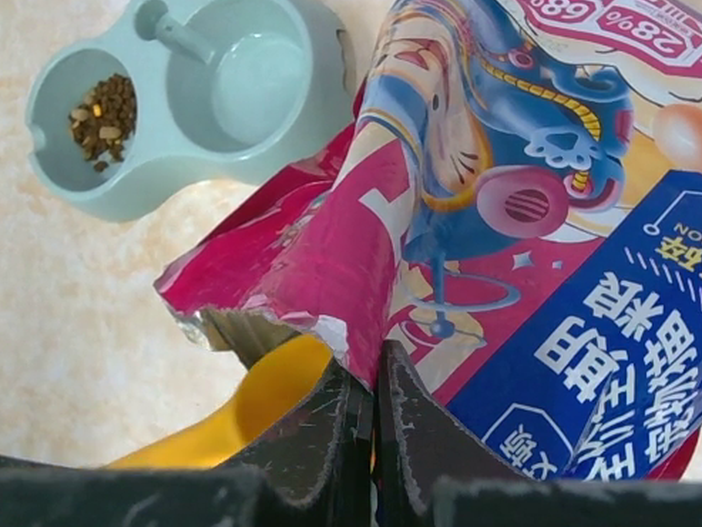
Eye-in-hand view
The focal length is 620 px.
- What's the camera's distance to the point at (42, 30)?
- 0.623m.
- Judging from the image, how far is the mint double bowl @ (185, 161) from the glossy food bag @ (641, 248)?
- 0.393m.
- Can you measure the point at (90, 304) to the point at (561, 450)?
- 0.528m.
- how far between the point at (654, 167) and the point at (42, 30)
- 0.621m.
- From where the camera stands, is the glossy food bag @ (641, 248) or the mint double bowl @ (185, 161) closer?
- The glossy food bag.
